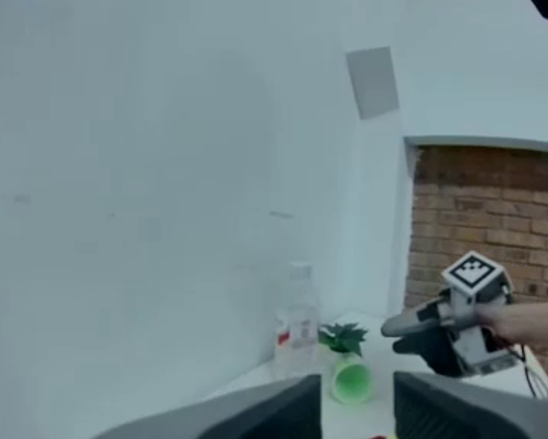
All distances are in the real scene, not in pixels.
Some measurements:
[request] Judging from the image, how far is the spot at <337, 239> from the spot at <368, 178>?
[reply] 24.2cm
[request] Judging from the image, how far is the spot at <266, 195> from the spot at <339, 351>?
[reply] 33.2cm
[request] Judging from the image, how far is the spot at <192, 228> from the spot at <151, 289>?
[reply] 9.9cm
